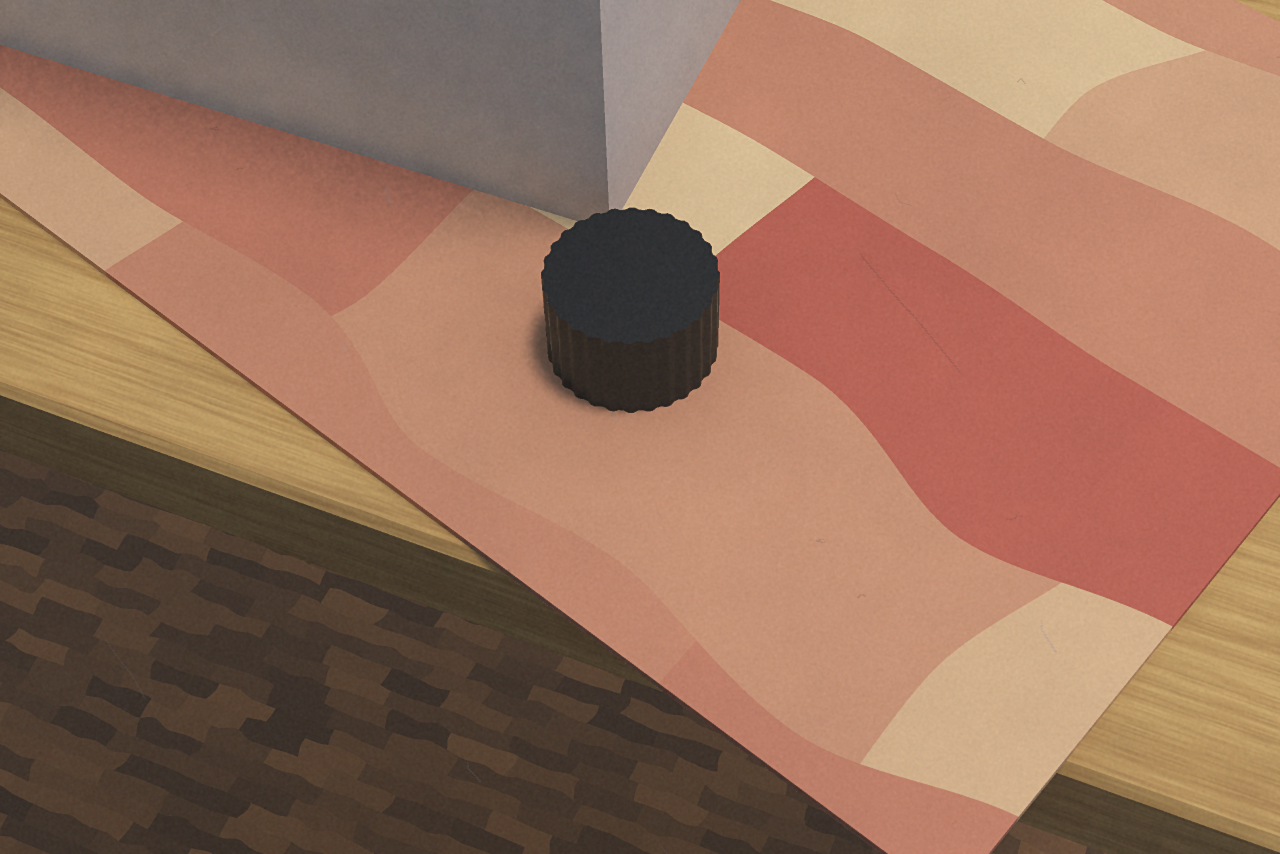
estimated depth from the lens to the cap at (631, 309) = 40.7 centimetres.
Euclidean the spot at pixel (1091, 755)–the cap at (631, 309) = 12.3 centimetres.
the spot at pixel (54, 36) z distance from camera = 47.7 centimetres.
